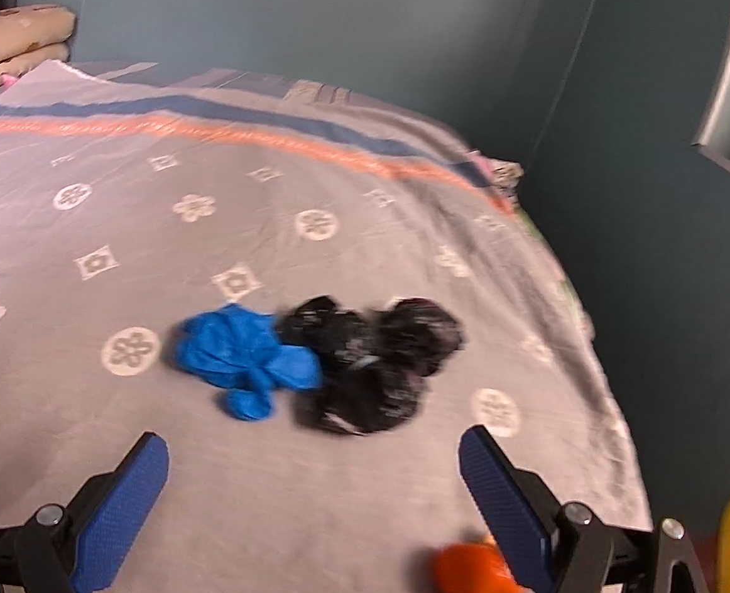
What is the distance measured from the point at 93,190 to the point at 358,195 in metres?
0.32

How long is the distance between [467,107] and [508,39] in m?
0.35

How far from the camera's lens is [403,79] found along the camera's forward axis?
51.88 inches

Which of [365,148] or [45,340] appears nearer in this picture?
[45,340]

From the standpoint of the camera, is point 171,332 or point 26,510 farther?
point 171,332

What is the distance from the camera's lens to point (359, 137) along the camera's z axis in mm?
634

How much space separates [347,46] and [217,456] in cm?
147.4

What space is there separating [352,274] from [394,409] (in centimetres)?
15.8

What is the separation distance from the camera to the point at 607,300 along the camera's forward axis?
0.89 metres

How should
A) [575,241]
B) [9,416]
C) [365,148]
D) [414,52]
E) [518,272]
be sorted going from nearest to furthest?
[9,416] < [518,272] < [365,148] < [575,241] < [414,52]

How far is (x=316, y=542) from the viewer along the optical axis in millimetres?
183

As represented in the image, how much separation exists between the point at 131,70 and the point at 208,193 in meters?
1.14

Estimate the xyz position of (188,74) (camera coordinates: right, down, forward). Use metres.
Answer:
(-0.568, -0.781, 1.067)

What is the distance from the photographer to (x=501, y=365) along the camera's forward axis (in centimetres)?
34.7

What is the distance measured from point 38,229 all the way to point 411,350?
1.224ft

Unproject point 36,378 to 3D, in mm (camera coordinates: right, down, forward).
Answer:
(-223, 52, 189)

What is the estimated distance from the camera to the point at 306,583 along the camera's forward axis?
0.16m

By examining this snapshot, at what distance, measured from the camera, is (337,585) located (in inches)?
6.52

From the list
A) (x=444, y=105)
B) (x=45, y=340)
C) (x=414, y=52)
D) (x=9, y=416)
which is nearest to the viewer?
(x=9, y=416)

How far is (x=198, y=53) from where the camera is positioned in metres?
1.23

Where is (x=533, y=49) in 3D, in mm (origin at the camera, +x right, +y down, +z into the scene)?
(689, -971, 1186)

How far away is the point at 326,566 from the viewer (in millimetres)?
173

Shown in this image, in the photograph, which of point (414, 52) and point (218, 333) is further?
point (414, 52)
